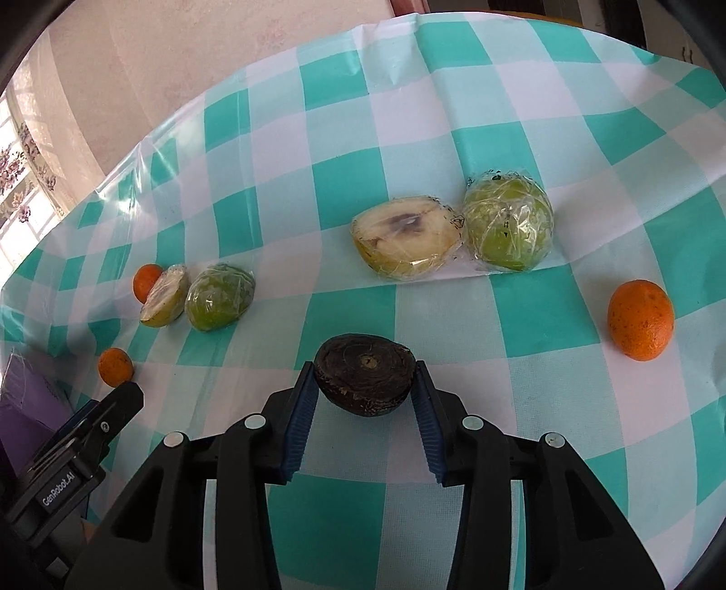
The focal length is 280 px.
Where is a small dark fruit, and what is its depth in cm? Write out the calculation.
Pixel: (364, 373)
Edge pixels: (316, 354), (408, 392)
Apparent size = √((408 - 316)² + (392 - 354)²) = 100 px
Physical size ≈ 4.0 cm
Distance = focal length × physical size / apparent size = 280 × 4.0 / 100 = 11.2 cm
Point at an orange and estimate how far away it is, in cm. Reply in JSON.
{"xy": [147, 275], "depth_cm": 22.6}
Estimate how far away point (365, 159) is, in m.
0.194
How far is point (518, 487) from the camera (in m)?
0.087
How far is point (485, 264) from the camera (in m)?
0.155
